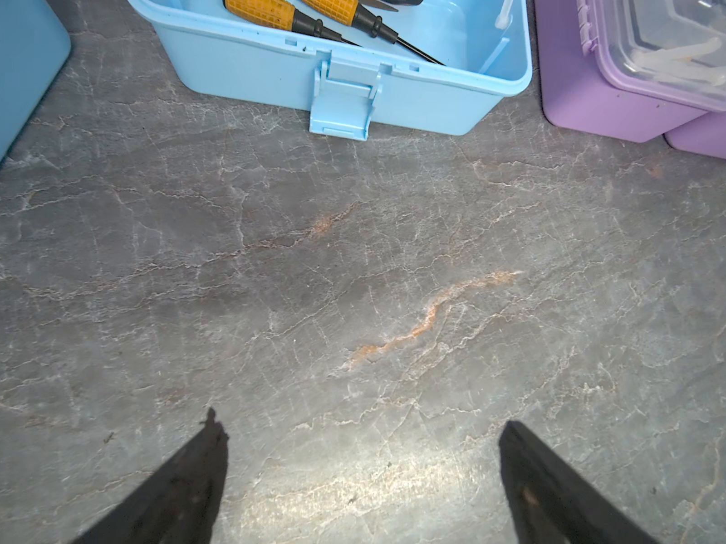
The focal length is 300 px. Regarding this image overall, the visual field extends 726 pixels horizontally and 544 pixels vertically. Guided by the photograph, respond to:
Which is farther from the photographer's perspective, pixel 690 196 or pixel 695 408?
pixel 690 196

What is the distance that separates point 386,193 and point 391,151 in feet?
0.126

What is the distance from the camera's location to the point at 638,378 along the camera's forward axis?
0.300 m

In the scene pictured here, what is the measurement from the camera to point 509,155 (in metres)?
0.303

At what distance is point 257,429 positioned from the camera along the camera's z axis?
0.212 metres

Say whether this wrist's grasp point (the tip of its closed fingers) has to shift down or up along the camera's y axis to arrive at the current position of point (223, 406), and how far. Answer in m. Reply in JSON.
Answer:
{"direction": "down", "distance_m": 0.037}

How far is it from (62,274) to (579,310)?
0.417 metres

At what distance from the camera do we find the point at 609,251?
31.5 cm

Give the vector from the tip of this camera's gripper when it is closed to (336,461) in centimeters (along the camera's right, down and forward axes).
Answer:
(-1.7, 7.9, 12.6)

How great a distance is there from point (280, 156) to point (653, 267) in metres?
0.389

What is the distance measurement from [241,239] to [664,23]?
1.165ft

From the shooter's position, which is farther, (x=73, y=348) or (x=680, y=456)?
(x=680, y=456)

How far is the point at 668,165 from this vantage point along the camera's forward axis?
1.175 feet

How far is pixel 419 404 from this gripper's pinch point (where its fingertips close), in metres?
0.162

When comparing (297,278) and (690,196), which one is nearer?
(297,278)

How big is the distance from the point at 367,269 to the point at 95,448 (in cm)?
21.1

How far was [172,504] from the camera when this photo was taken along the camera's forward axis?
0.225ft

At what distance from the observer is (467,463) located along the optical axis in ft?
0.806

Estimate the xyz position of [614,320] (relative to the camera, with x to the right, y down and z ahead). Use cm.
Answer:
(24.4, 4.4, 30.4)

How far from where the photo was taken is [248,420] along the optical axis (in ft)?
0.693

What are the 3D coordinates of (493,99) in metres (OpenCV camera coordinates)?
(0.100, -0.125, 0.237)

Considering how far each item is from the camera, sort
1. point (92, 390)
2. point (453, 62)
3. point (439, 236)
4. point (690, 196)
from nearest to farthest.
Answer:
point (92, 390) → point (439, 236) → point (453, 62) → point (690, 196)

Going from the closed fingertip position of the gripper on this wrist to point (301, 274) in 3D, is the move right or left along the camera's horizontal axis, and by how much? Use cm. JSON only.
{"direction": "left", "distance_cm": 4.6}

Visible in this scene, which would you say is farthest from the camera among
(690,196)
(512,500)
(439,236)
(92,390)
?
(690,196)

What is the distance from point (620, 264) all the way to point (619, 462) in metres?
0.174

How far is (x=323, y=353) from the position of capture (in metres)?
0.230

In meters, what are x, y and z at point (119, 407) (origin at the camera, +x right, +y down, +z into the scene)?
(-0.158, 0.082, 0.194)
